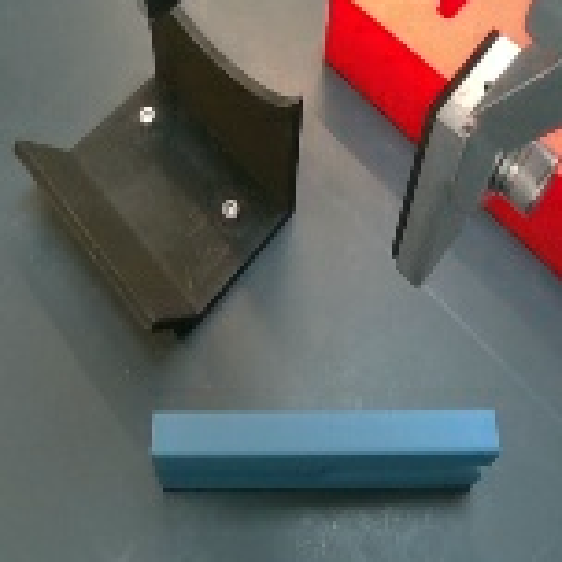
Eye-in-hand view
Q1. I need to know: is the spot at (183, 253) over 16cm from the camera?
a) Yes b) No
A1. a)

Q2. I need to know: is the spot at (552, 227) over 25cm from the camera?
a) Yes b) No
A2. a)

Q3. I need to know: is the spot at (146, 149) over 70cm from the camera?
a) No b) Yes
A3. a)

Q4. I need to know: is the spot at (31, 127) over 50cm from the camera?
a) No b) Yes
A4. a)

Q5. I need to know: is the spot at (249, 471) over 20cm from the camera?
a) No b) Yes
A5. b)

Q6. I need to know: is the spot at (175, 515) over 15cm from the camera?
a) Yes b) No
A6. a)

